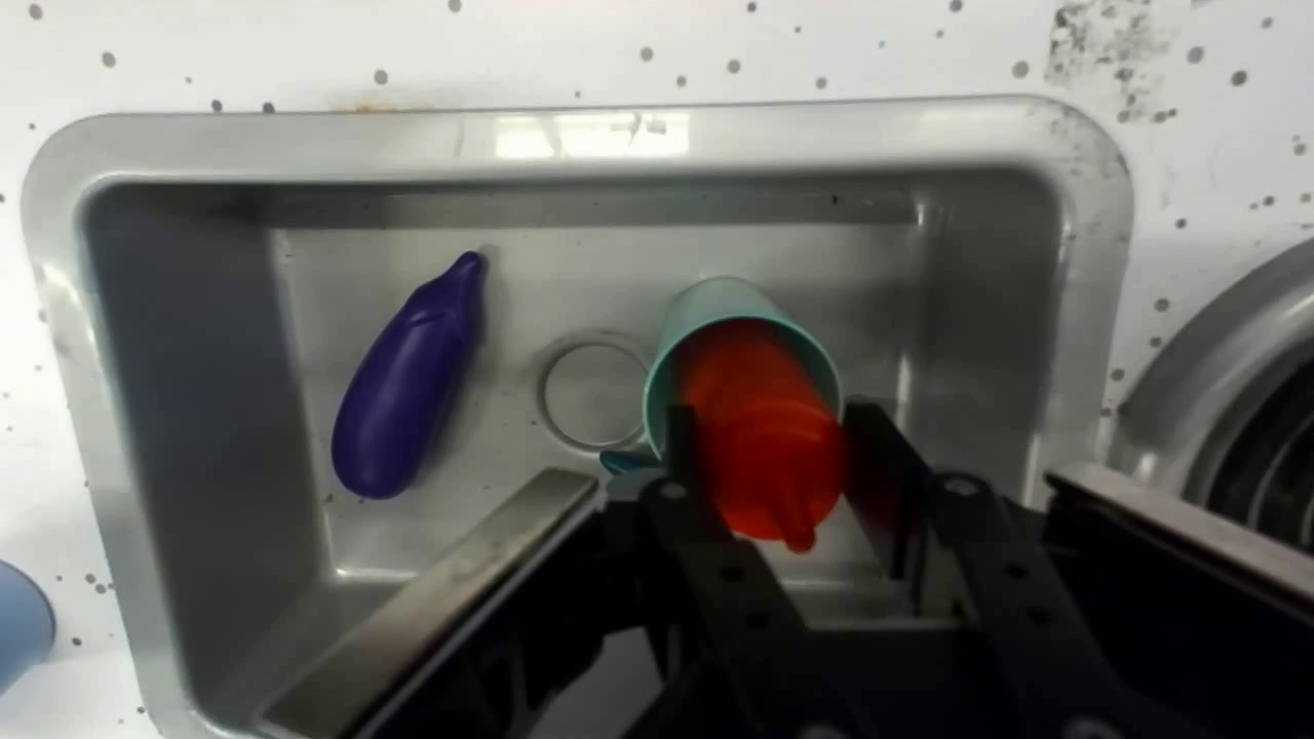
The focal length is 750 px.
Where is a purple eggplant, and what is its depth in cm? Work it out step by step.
Position in the image: (406, 385)
Endpoints: (353, 491), (473, 252)
Span in the image = sqrt((473 - 353)^2 + (491 - 252)^2) = 267 px
Physical span: about 8.8 cm
Distance from the camera = focal length * physical span / span in the image = 750 * 8.8 / 267 = 24.7 cm
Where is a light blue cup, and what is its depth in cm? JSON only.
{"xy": [716, 301], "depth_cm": 21.2}
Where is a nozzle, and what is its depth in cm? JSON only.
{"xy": [791, 517], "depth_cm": 15.4}
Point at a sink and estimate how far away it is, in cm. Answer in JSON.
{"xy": [411, 144], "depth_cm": 16.8}
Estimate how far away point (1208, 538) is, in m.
0.113
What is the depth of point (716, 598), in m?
0.092
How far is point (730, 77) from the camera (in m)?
0.160
